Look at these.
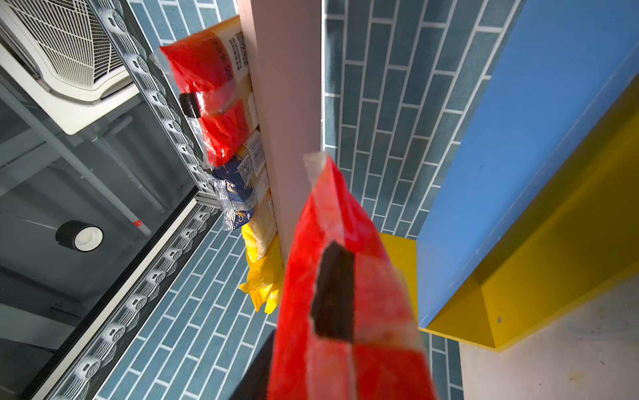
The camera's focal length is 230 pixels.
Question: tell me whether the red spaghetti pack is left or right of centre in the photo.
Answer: left

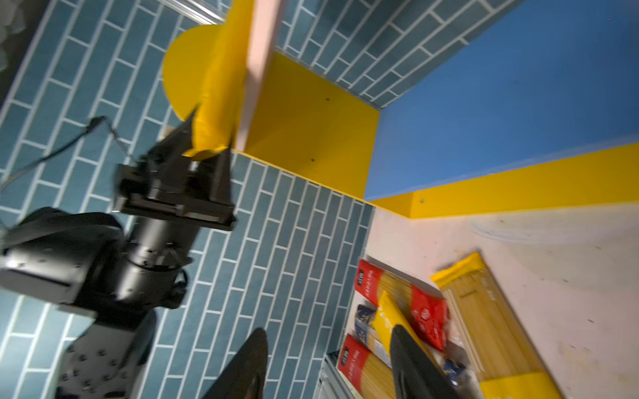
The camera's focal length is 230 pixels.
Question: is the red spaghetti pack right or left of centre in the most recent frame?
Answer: right

